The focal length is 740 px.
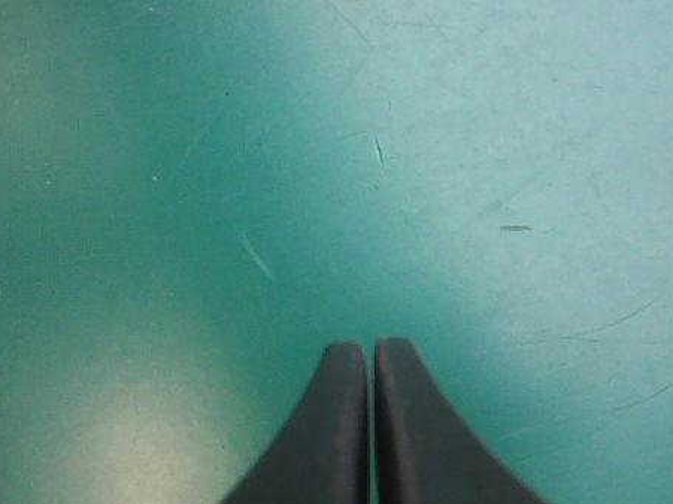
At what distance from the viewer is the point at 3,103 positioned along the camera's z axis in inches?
10.58

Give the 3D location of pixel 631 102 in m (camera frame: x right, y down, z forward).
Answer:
(0.096, -0.049, 0.237)

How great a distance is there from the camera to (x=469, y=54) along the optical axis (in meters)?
0.246

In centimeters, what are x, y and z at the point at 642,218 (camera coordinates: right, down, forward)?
(9.7, -1.1, 23.2)

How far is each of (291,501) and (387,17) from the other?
207 millimetres

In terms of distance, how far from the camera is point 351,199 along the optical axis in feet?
0.808

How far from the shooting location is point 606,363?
0.229 meters

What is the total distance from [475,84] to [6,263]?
0.565 ft

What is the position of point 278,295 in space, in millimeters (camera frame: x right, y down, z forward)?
(-19, 14, 246)

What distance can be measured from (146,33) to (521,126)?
13.6 cm

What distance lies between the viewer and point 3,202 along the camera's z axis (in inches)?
10.41

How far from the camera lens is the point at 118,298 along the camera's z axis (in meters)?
0.254

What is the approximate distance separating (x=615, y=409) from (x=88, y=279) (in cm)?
17.6

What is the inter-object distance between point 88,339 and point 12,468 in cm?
4.8

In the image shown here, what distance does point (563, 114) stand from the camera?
0.785 ft

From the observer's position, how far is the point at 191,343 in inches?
9.81

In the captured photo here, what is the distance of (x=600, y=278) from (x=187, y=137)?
146 millimetres

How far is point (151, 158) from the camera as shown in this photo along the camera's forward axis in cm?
25.8
